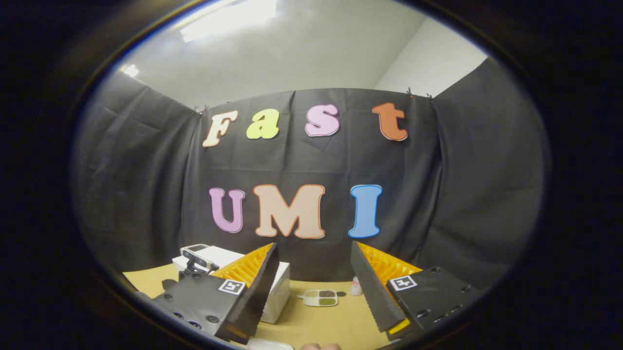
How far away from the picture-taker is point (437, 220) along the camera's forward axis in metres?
0.637

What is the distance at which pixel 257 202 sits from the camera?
0.781 metres

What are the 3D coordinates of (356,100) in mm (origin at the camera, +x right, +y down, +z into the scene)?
(263, -526, 791)

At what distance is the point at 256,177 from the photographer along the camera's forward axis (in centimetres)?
80.5

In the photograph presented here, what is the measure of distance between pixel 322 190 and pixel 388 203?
0.352m

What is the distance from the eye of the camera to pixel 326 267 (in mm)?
718

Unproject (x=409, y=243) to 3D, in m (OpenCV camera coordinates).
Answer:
(0.558, 0.424, 0.697)

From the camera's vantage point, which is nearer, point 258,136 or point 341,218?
point 341,218

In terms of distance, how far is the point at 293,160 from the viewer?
79.5 centimetres

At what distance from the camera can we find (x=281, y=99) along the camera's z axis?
2.856 feet

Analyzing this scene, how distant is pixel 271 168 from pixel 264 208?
0.792 ft

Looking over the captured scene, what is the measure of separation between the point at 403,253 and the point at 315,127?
3.158ft

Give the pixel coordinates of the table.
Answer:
(316, 325)

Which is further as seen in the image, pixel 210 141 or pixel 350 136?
pixel 210 141

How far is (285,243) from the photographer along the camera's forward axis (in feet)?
2.437

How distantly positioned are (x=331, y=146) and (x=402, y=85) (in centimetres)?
129.1

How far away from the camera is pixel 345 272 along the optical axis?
710 millimetres

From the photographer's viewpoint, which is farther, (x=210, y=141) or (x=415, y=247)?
(x=210, y=141)
